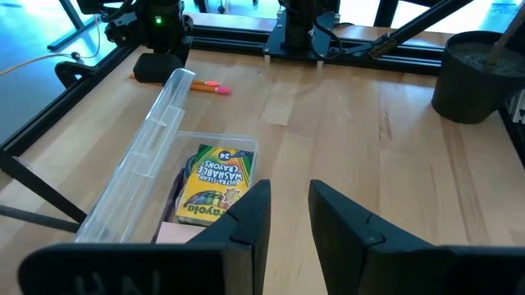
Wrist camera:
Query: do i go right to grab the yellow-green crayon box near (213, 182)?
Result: no
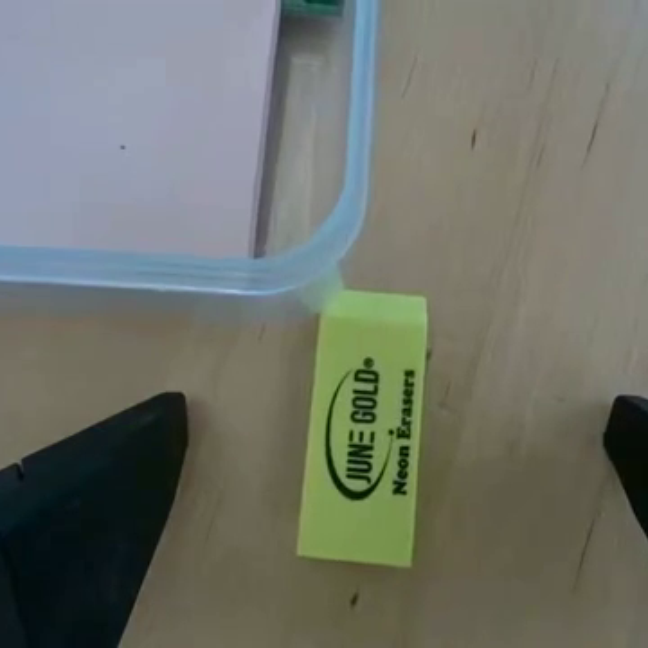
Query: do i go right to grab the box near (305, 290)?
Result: no
